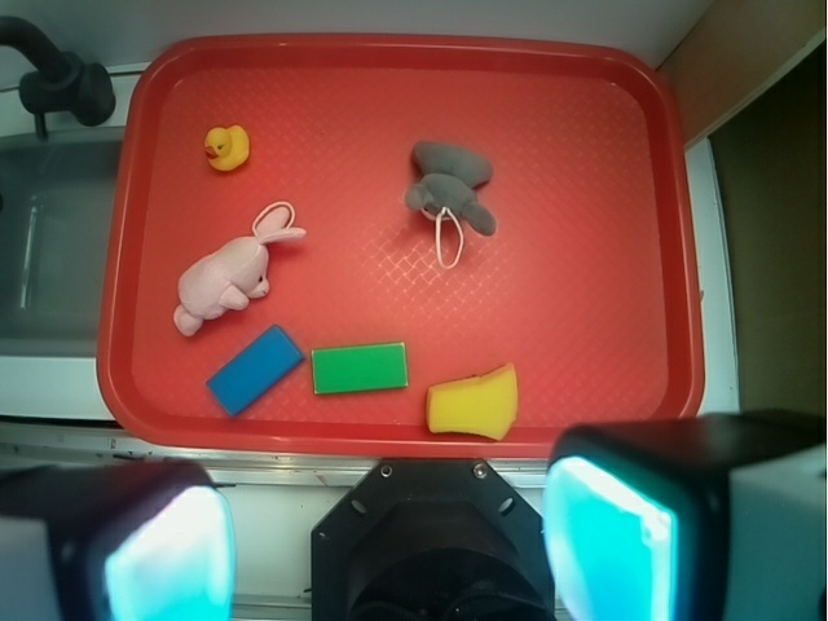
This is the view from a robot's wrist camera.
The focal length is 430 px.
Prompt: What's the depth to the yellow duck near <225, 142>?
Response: about 30.1 centimeters

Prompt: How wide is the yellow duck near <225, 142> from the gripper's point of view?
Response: about 3.1 centimeters

